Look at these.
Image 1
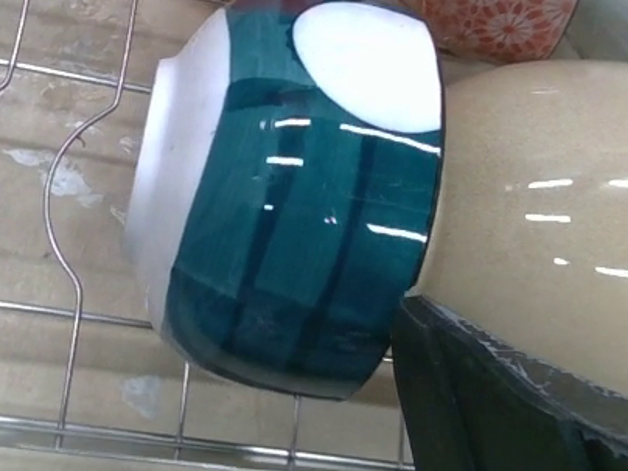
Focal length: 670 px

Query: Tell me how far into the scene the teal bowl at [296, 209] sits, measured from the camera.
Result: Approximately 14.0 centimetres
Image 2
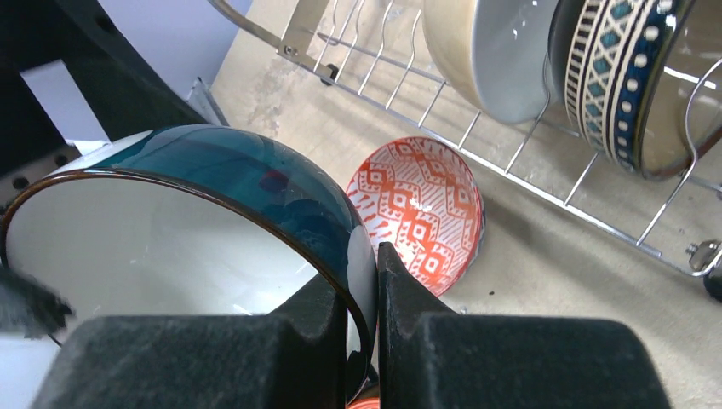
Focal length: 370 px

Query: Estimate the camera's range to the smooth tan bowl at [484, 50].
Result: Approximately 16.0 centimetres
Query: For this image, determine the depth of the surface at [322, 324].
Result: Approximately 7.0 centimetres
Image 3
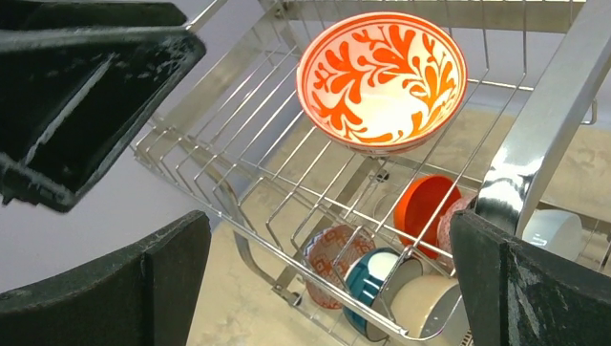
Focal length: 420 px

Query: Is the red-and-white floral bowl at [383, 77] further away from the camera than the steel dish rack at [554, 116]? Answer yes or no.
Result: Yes
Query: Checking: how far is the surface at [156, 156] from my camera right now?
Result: Approximately 44.0 centimetres
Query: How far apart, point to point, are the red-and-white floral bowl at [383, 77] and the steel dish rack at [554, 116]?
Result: Approximately 15.8 centimetres
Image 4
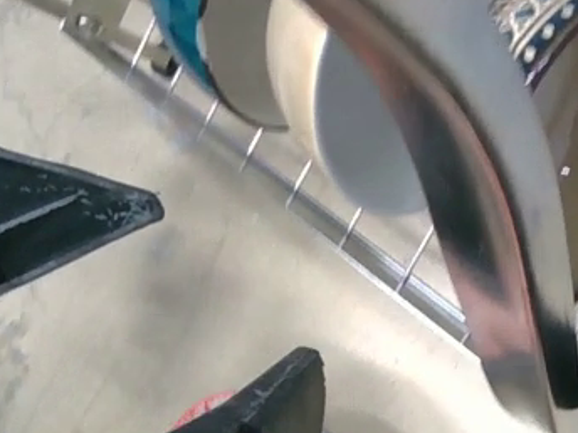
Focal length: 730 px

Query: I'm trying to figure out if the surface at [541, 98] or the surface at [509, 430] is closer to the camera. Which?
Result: The surface at [541, 98]
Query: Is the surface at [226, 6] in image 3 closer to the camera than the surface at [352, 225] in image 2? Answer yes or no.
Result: No
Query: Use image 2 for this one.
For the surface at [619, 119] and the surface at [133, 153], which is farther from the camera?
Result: The surface at [619, 119]
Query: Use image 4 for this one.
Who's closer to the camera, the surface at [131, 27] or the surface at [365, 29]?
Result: The surface at [365, 29]
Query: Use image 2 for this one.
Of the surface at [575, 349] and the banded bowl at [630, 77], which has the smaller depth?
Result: The surface at [575, 349]
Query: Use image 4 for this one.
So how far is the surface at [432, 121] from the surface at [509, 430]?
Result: Approximately 24.9 centimetres
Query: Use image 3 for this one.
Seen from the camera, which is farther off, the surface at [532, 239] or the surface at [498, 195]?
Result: The surface at [532, 239]
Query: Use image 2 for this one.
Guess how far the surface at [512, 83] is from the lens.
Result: Approximately 18.7 centimetres
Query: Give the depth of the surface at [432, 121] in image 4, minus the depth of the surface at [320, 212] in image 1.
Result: -4.7 centimetres
